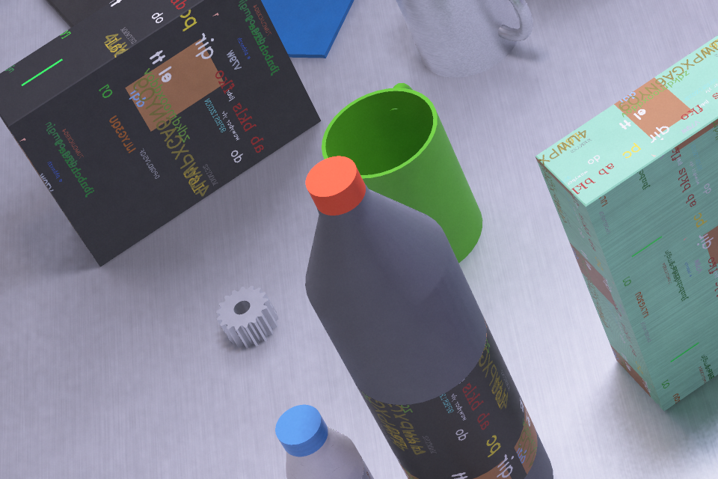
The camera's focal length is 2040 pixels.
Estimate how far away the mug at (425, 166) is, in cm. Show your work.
True size: about 12.4 cm
Endpoints: (347, 105), (479, 208)
Size in pixels = sqrt((479 - 347)^2 + (208 - 105)^2) = 167 px
Depth = focal length * true size / size in pixels = 2040 * 12.4 / 167 = 151.5 cm
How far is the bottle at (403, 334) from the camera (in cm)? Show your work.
True size: about 8.6 cm
Endpoints: (344, 363), (475, 301)
Size in pixels = sqrt((475 - 344)^2 + (363 - 301)^2) = 145 px
Depth = focal length * true size / size in pixels = 2040 * 8.6 / 145 = 121.0 cm
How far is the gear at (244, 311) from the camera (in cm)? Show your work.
True size: about 4.3 cm
Endpoints: (232, 291), (261, 340)
Size in pixels = sqrt((261 - 232)^2 + (340 - 291)^2) = 57 px
Depth = focal length * true size / size in pixels = 2040 * 4.3 / 57 = 153.9 cm
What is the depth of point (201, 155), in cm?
159.7
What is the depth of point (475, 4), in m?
1.57
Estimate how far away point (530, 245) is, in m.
1.47
